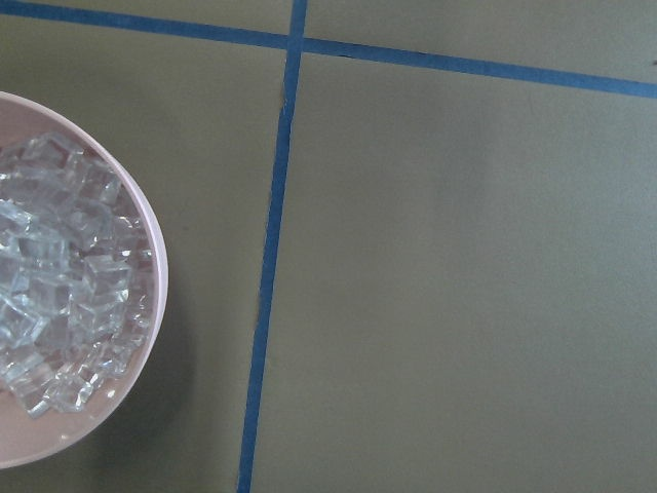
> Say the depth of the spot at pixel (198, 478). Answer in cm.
35.4 cm
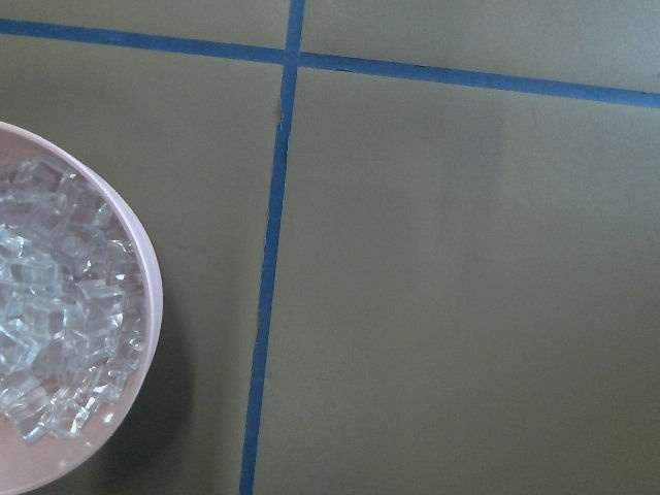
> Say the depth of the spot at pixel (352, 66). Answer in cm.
33.1 cm
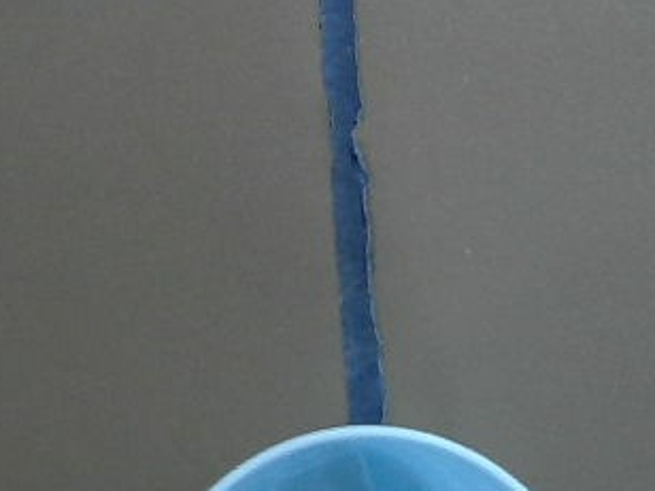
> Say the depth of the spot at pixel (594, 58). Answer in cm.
25.5 cm
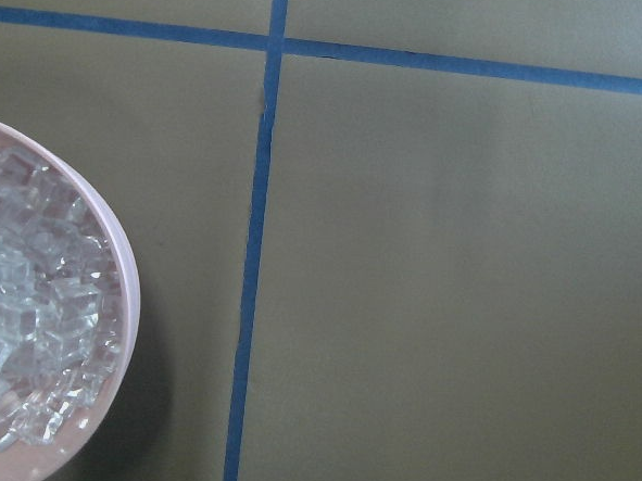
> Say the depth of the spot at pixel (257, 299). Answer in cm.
34.2 cm
